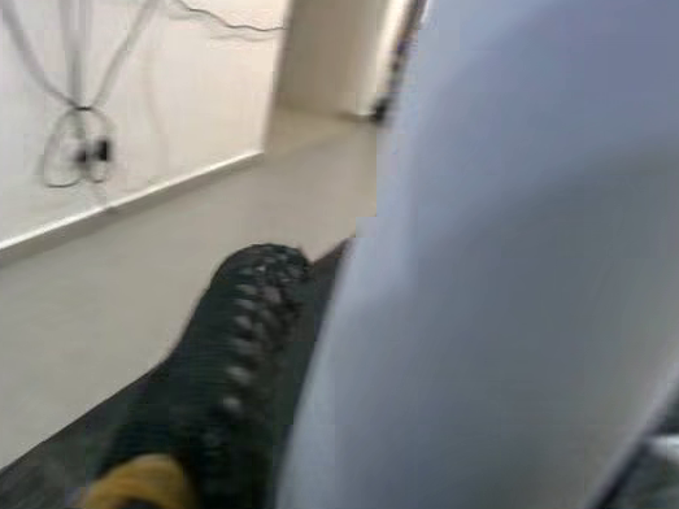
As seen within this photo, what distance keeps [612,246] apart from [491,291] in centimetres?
1.1

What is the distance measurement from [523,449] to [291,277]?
5.0cm

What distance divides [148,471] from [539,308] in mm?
42

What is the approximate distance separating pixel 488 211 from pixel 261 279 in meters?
0.05

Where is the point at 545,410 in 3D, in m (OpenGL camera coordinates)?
(0.020, -0.015, -0.051)

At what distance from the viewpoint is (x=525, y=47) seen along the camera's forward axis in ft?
0.14

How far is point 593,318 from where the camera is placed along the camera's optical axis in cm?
4.8

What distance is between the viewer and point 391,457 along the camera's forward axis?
0.06 m

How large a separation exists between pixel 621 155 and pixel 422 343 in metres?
0.02

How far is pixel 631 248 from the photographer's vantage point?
0.04 m

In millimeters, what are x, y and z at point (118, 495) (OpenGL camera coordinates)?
(-22, -24, -53)

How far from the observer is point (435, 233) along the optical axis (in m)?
0.05

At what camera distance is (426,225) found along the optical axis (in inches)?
1.94

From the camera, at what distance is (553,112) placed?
0.04 meters

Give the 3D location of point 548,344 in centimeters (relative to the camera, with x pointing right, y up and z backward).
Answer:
(1.9, -0.8, -4.9)

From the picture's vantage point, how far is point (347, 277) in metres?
0.06

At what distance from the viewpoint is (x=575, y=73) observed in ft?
0.14

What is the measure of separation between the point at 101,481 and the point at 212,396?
0.01m
